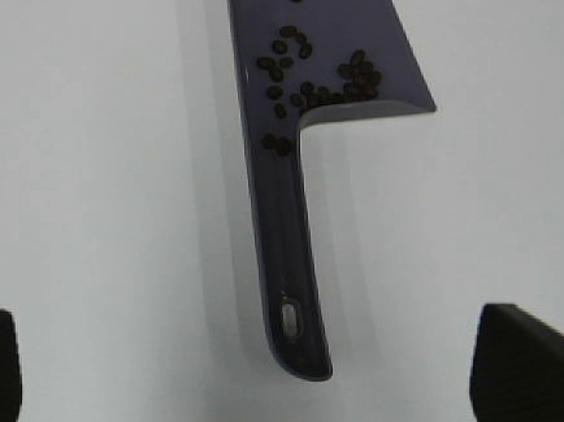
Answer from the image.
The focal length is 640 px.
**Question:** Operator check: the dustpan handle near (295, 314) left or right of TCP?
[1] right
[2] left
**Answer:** 1

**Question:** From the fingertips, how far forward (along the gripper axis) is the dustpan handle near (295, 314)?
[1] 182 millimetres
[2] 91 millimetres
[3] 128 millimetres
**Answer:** 1

